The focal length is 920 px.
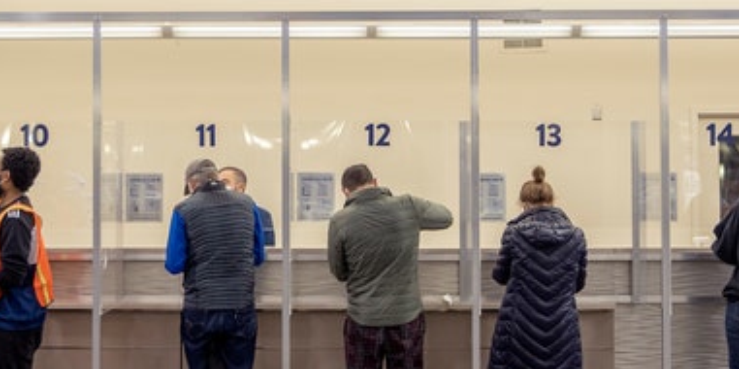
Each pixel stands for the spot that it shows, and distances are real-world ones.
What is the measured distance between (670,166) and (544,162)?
2.23 feet

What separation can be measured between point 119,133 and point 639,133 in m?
2.81

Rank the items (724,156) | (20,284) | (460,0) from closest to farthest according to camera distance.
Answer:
(20,284), (724,156), (460,0)

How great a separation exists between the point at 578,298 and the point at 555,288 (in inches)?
23.9

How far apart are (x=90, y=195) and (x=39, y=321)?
0.99m

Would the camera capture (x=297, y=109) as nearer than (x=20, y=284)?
No

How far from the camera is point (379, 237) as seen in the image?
13.9ft

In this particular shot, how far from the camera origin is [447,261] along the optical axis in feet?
15.8

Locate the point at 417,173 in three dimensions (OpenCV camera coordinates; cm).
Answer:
(29, -6, 554)

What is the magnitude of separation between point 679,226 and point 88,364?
3.22 meters

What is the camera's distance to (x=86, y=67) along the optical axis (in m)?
6.87

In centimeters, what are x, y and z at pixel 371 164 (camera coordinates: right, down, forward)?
(1, -12, 551)

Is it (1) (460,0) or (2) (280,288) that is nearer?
(2) (280,288)

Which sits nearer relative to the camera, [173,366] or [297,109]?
[173,366]

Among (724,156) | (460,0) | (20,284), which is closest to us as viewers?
(20,284)

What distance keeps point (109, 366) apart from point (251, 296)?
92cm

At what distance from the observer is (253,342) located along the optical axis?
4389 millimetres

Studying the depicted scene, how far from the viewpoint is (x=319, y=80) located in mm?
6959

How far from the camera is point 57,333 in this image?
4669 millimetres

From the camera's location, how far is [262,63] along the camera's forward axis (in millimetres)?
6906

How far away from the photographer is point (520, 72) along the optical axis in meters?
6.98

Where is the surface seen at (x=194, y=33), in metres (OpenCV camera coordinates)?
(-0.95, -0.82, 4.98)

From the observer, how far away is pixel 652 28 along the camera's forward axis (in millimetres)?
5176
